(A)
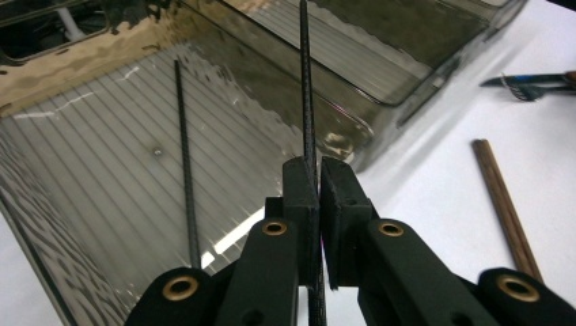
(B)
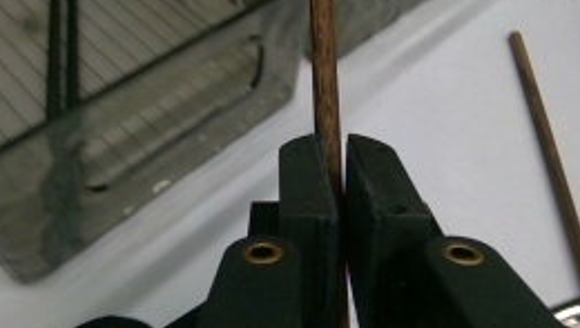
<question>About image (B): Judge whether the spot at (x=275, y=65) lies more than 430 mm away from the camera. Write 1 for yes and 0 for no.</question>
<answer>0</answer>
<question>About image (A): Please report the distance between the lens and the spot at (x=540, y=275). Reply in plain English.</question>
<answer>In camera coordinates, the spot at (x=540, y=275) has a depth of 200 mm.</answer>
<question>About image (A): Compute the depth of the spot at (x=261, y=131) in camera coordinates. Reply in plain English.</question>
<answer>The depth at the spot at (x=261, y=131) is 250 mm.</answer>
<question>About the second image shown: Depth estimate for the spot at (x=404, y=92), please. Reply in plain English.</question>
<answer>The spot at (x=404, y=92) sits 263 mm from the camera.</answer>
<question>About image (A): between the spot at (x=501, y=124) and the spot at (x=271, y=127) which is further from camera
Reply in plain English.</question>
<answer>Of the spot at (x=501, y=124) and the spot at (x=271, y=127), the one farther from the camera is the spot at (x=501, y=124).</answer>
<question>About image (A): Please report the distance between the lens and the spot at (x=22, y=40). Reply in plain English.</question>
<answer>The spot at (x=22, y=40) appears at a camera distance of 227 mm.</answer>
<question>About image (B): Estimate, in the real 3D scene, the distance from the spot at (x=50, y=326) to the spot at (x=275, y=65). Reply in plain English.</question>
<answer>A string stretched from the spot at (x=50, y=326) to the spot at (x=275, y=65) would measure 134 mm.</answer>
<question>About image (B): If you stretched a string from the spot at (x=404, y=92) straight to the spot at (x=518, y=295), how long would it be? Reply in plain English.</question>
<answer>The Euclidean distance from the spot at (x=404, y=92) to the spot at (x=518, y=295) measures 211 mm.</answer>
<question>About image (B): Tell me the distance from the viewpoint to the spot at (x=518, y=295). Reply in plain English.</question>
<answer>The camera is separated from the spot at (x=518, y=295) by 63 mm.</answer>
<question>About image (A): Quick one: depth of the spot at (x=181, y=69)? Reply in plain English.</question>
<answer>Seen from the camera, the spot at (x=181, y=69) lies at a depth of 285 mm.</answer>
